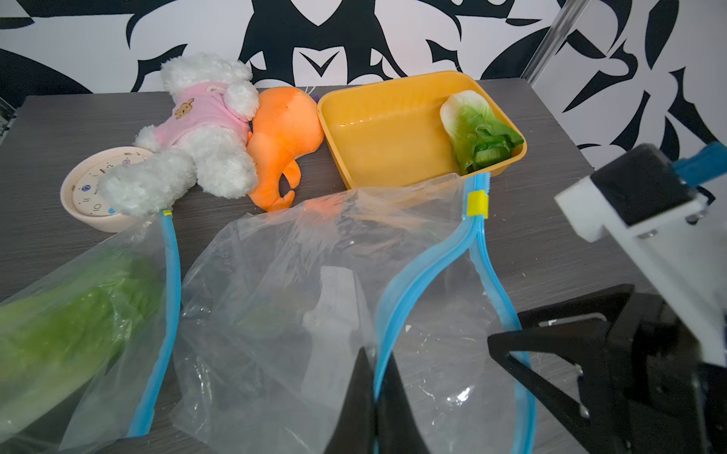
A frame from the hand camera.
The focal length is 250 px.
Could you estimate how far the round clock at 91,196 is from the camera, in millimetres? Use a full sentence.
The camera sees the round clock at 91,196 at a depth of 347 millimetres.
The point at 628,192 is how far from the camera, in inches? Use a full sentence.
The point at 628,192 has a depth from the camera of 5.1 inches.
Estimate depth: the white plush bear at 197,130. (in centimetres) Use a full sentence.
Relative to the camera, the white plush bear at 197,130 sits at a depth of 35.3 centimetres.
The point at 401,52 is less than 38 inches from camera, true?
Yep
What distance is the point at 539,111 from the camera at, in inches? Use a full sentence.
The point at 539,111 appears at a camera distance of 25.4 inches.
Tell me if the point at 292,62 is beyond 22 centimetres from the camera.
Yep
